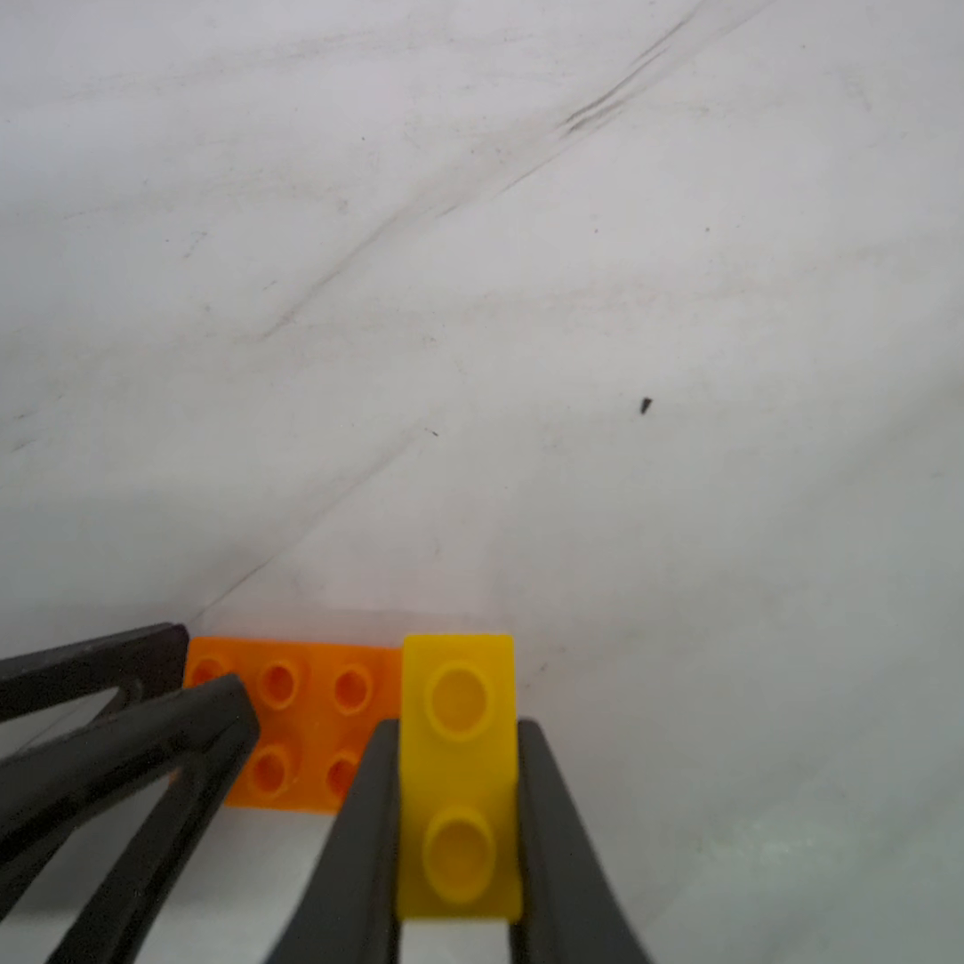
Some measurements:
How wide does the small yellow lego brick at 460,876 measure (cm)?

1.6 centimeters

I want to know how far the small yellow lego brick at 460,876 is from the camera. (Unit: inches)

2.9 inches

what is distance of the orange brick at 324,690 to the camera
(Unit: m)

0.119 meters

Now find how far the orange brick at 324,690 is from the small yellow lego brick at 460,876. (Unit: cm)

5.2 centimeters

